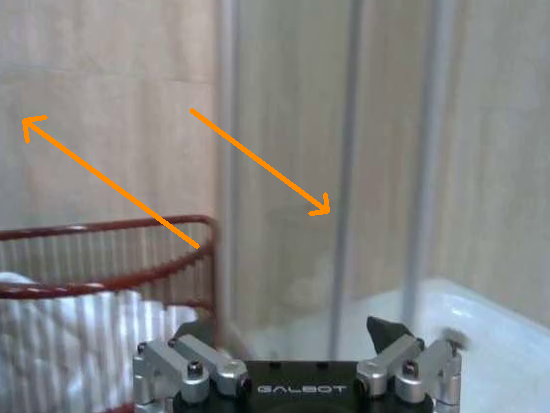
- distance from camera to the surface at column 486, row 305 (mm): 969
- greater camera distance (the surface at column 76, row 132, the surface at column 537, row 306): surface at column 537, row 306
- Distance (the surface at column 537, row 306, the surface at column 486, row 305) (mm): 123
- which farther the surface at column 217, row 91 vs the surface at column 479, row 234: surface at column 479, row 234
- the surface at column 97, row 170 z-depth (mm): 595
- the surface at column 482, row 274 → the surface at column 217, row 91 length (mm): 929
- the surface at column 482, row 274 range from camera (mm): 1021
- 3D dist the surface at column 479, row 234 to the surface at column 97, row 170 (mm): 1086
